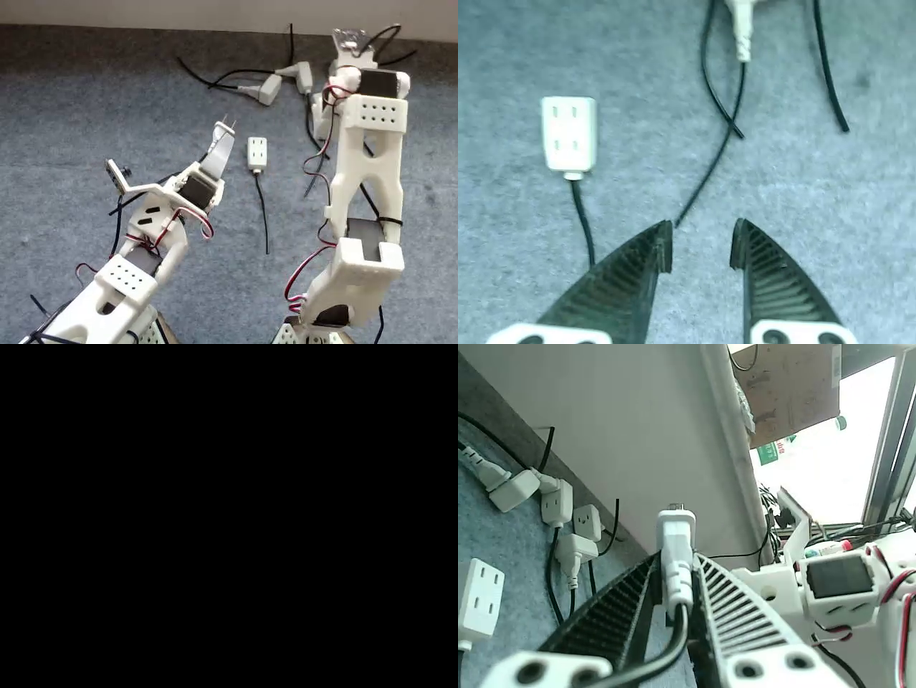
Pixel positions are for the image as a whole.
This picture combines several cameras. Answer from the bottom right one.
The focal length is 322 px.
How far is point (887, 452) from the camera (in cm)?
109.2
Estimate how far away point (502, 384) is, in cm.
36.7
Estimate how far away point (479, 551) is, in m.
0.249
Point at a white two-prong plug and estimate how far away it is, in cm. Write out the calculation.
Position in the image: (674, 551)
Endpoints: (661, 564), (692, 564)
Size in pixels = 692 - 661 = 31 px
Physical size ≈ 1.2 cm
Depth = focal length · physical size / size in pixels = 322 · 1.2 / 31 = 12.5 cm
